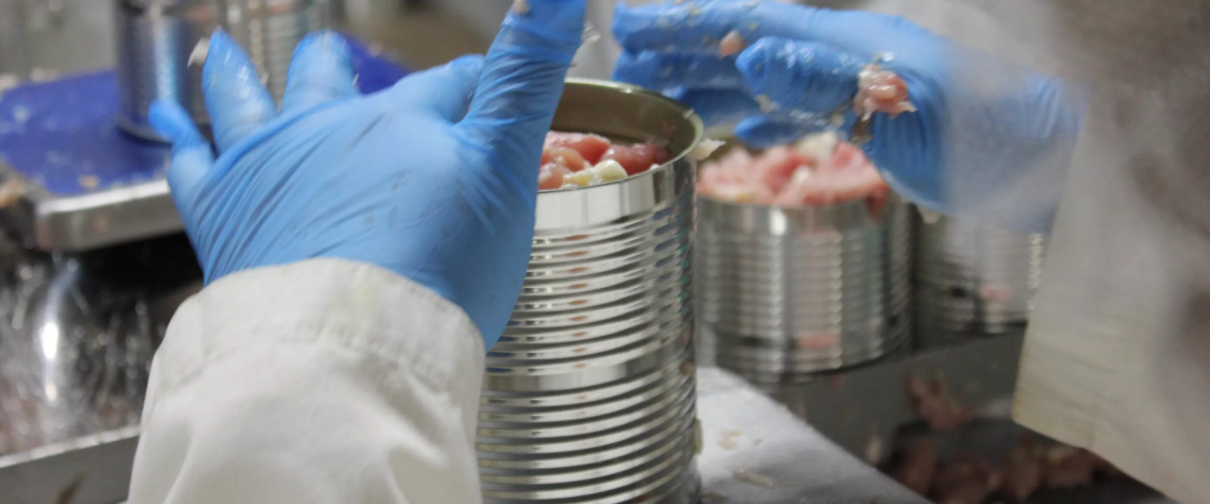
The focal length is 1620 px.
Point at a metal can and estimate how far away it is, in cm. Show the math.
Location: (801, 287)
Edges: (697, 291), (908, 279)
Apparent size = sqrt((908 - 697)^2 + (291 - 279)^2) = 211 px
Actual size: about 9.9 cm
Depth = focal length * actual size / apparent size = 1620 * 9.9 / 211 = 76.0 cm
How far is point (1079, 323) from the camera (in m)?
0.555
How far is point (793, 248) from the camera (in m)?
0.748
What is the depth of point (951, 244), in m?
0.796
